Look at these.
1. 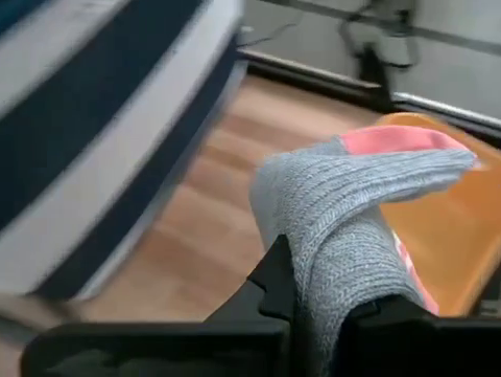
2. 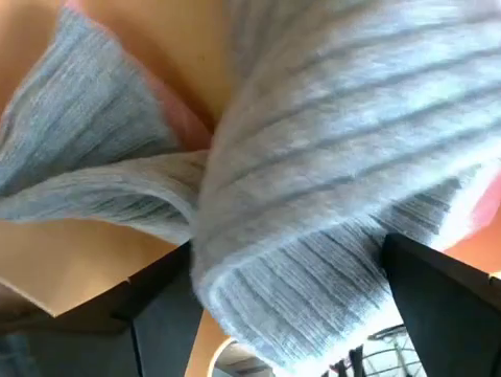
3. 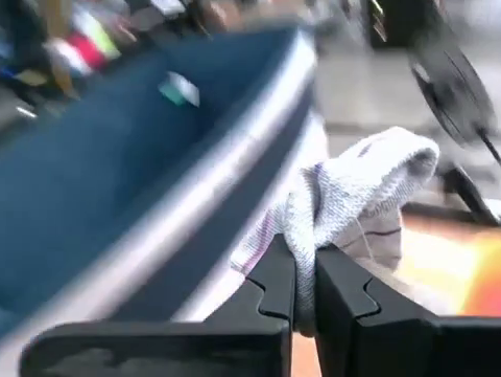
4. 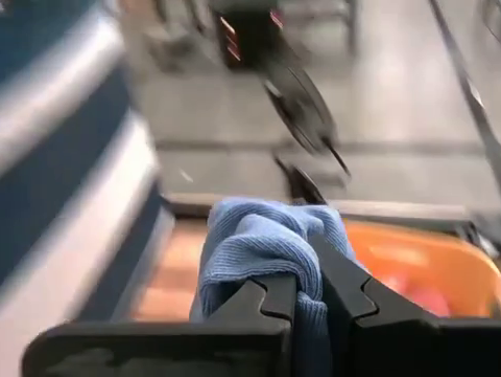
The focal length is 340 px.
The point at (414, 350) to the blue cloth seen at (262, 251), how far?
Approx. 4.3 cm
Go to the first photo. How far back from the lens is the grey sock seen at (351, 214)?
Approx. 8.6 cm
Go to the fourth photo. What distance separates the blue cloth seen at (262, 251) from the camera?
Approx. 7.8 cm
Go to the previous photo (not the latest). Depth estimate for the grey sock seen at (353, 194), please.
Approx. 9.2 cm
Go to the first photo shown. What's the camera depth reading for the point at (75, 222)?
Approx. 26.5 cm
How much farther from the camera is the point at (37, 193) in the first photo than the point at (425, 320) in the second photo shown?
14.0 cm
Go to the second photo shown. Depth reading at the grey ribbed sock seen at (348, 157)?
Approx. 7.8 cm
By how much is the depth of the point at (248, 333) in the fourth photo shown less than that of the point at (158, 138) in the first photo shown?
27.2 cm
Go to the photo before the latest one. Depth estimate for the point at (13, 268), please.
Approx. 38.7 cm
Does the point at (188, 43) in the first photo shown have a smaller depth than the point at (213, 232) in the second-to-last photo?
No
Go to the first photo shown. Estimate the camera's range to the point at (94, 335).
Approx. 3.5 cm
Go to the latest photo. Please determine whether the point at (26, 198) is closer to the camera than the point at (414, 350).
No
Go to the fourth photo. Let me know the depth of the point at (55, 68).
Approx. 21.6 cm
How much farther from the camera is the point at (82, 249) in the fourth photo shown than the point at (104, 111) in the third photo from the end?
14.2 cm
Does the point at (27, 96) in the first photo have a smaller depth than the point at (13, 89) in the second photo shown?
No
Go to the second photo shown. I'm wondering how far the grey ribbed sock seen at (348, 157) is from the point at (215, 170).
Approx. 3.3 cm
